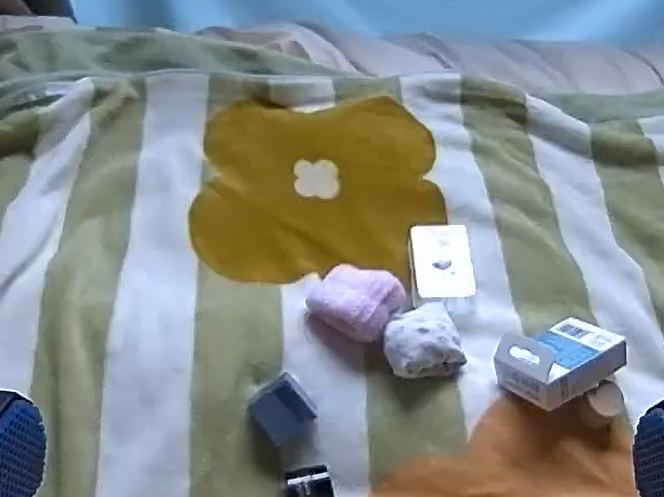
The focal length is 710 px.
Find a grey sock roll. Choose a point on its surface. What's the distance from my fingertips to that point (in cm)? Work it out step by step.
Where the fingertips would meet: pixel (341, 394), depth: about 13.1 cm
Grey sock roll: pixel (424, 342), depth: about 56.6 cm
Ahead = object depth - fingertip depth = 56.6 - 13.1 = 43.5 cm
Right of the fingertips: about 6.7 cm
Down from the fingertips: about 7.2 cm
Total distance = sqrt(ahead^2 + right^2 + down^2) = sqrt(43.5^2 + 6.7^2 + 7.2^2) = 44.6 cm
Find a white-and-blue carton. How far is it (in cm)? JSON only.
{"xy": [560, 360], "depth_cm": 53.6}
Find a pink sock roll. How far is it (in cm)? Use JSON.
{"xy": [356, 298], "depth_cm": 59.1}
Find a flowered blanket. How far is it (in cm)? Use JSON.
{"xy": [136, 326], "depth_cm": 58.5}
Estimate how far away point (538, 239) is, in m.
0.692
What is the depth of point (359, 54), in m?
0.924
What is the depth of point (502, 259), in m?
0.675
